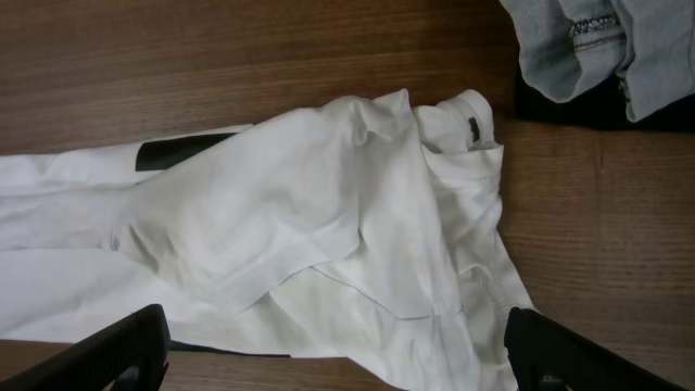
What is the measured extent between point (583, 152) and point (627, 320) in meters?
0.096

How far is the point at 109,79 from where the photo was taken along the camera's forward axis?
0.253m

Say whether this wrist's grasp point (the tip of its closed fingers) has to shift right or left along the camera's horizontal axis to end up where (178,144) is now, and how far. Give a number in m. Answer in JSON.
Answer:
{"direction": "left", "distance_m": 0.102}

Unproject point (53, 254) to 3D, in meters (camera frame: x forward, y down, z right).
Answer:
(0.247, 0.043, -0.206)

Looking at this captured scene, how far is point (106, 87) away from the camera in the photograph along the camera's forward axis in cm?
25.3

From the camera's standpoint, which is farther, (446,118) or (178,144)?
(178,144)

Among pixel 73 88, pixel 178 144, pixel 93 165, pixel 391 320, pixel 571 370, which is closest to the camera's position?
pixel 571 370

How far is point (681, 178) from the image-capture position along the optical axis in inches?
7.53

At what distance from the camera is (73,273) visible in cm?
24.3

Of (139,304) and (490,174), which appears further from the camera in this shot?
(139,304)

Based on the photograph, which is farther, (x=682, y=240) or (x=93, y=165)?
(x=93, y=165)

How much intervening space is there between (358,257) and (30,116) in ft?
0.893

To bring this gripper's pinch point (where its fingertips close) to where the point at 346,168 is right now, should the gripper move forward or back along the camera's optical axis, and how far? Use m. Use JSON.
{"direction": "forward", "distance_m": 0.080}

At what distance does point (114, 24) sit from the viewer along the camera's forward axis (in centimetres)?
25.4

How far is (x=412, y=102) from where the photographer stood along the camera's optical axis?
8.53 inches

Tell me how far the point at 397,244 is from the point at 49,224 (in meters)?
0.241

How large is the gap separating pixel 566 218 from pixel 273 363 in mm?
198

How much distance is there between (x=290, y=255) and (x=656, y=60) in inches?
7.51

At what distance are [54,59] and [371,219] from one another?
0.270 metres

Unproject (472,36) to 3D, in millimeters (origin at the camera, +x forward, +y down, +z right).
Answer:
(212, -96, 78)

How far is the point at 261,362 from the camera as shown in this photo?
225 millimetres

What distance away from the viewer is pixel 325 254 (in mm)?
183

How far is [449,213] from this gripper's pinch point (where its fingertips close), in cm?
11.0

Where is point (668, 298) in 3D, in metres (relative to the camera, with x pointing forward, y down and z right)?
(0.190, 0.056, 0.177)

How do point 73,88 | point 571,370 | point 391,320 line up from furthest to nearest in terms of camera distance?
point 73,88
point 391,320
point 571,370

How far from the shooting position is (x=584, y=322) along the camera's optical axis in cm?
19.7

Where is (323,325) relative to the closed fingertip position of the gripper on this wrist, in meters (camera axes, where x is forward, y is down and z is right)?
(0.100, 0.038, -0.011)
